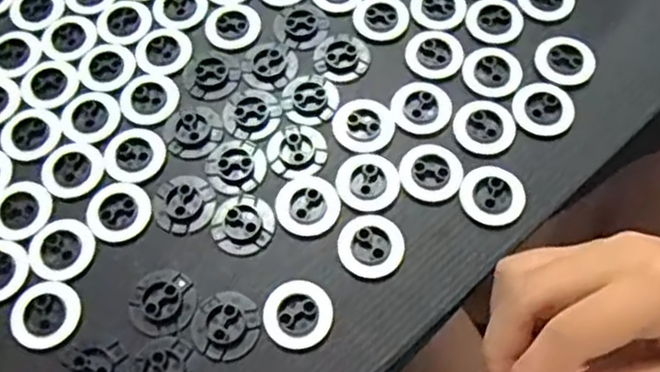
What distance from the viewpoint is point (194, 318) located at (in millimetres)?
281

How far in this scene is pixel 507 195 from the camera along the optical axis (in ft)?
0.995

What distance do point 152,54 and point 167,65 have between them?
10 mm

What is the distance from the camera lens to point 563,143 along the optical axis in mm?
316

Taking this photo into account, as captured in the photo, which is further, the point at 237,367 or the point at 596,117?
the point at 596,117

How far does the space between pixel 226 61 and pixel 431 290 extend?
150 millimetres

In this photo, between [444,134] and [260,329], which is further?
[444,134]

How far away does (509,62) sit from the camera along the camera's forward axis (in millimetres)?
334

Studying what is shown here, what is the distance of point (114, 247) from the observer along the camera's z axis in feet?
0.972

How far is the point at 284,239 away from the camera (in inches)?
11.70

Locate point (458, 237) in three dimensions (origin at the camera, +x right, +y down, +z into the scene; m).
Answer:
(0.056, 0.023, 0.298)

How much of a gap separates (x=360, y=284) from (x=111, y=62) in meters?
0.166

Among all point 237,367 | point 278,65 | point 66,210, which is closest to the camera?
point 237,367

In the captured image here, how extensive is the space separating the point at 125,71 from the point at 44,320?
0.125m

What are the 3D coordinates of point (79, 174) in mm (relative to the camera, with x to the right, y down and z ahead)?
(-115, -5, 312)

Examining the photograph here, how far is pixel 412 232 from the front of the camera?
11.80 inches

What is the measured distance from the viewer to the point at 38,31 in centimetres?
35.0

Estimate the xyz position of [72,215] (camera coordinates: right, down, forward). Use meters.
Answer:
(-0.115, 0.013, 0.303)

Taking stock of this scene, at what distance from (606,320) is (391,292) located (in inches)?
3.46

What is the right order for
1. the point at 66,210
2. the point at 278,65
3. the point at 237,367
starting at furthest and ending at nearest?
the point at 278,65 → the point at 66,210 → the point at 237,367

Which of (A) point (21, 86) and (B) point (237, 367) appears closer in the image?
(B) point (237, 367)

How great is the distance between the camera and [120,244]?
29.7cm

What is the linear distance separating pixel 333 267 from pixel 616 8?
201mm
